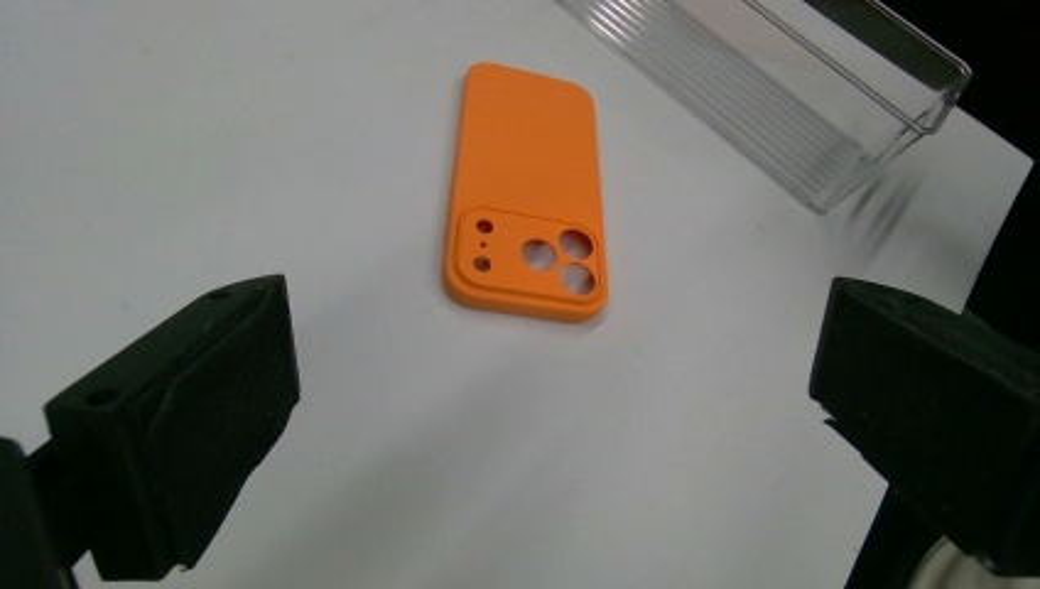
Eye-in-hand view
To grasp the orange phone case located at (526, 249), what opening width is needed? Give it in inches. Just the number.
2.9
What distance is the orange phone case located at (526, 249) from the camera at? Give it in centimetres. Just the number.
24.5
